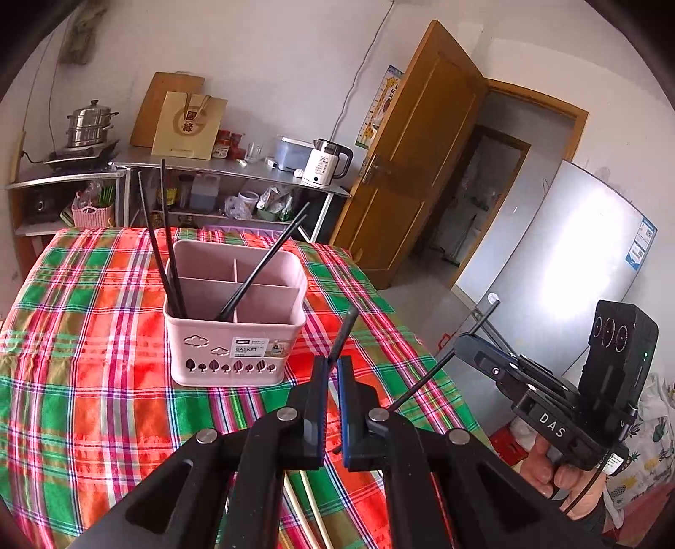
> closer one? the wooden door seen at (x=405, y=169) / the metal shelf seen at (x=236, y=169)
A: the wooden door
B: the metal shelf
B
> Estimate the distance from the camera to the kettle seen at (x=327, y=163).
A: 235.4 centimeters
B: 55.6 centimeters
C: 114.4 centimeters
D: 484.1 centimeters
C
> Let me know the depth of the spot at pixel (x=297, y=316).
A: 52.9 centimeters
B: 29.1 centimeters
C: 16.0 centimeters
B
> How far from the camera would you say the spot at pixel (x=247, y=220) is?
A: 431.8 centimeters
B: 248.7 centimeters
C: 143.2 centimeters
C
